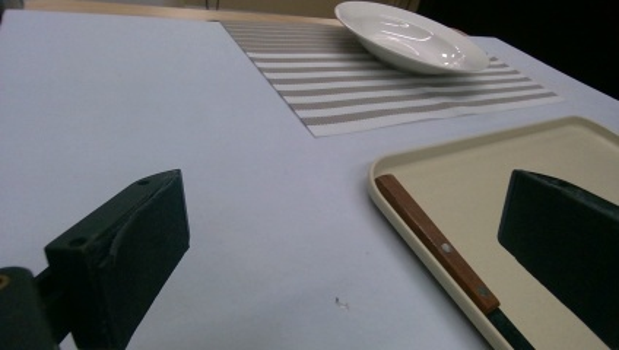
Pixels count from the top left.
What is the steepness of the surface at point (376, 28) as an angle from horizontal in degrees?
35
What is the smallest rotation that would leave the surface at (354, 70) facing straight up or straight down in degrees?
1
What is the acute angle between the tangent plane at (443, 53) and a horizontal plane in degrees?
24
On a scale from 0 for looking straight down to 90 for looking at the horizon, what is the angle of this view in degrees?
49
